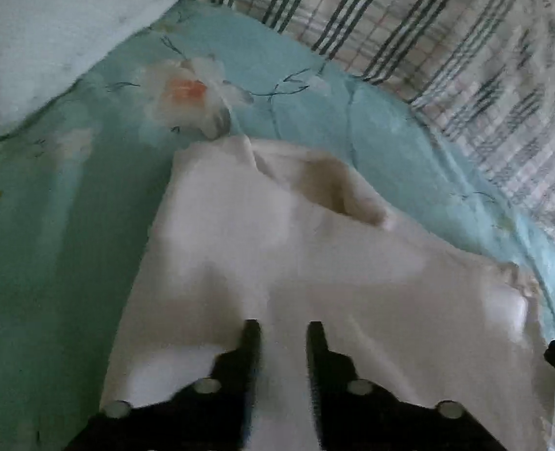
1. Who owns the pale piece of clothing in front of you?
I can't tell who owns it from the photo.
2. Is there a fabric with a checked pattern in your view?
Yes, there is a checked fabric near the top right.
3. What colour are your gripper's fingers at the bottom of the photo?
My gripper's fingers are black.
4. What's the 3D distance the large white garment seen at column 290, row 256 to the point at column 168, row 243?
Approximately 0.065 m
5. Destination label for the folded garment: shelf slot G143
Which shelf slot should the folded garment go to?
It should go to shelf slot G143.
